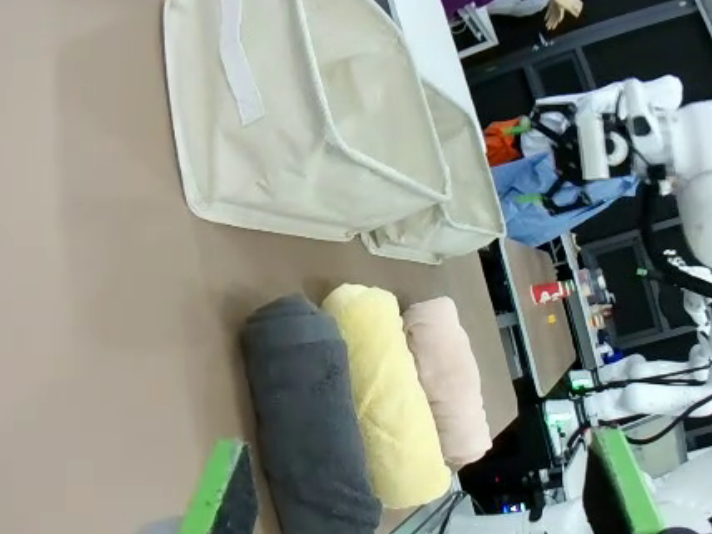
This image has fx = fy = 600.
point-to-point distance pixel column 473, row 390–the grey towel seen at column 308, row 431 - 14 in.
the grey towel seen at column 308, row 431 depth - 17 in.
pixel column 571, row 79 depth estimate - 157 in.
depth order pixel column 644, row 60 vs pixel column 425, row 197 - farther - Pixel column 644, row 60.
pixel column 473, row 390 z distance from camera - 29 in.
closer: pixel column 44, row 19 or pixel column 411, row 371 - Pixel column 44, row 19.
